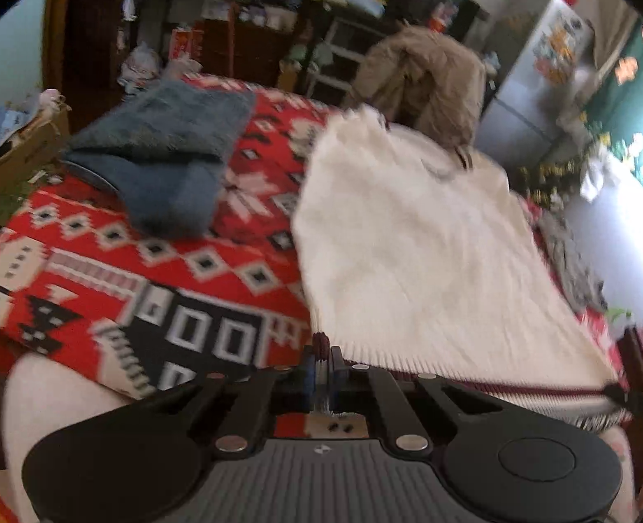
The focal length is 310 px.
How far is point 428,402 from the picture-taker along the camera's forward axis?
0.077 m

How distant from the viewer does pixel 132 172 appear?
0.240 metres

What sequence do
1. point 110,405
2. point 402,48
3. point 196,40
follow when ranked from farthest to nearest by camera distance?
point 196,40 → point 402,48 → point 110,405

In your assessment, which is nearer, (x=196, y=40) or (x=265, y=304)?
(x=265, y=304)

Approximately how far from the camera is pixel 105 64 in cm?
128.1

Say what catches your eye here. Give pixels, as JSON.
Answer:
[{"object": "white sweater", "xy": [409, 251]}]

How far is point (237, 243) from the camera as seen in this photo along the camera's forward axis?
25.2 centimetres

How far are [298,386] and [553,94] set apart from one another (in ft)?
6.360

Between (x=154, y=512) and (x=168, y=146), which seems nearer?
(x=154, y=512)

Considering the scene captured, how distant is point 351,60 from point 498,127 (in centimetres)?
94.7

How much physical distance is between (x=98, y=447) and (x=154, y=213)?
0.631 feet

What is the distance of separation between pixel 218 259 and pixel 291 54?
5.429ft

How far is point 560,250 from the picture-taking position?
464 mm

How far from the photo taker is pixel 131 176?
0.769 ft

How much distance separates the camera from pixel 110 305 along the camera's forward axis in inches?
6.91

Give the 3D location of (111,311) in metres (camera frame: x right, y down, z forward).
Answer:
(-0.146, 0.032, 0.173)

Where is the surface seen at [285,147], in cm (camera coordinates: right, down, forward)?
(-4.8, -15.1, 38.3)

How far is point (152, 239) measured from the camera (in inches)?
8.80
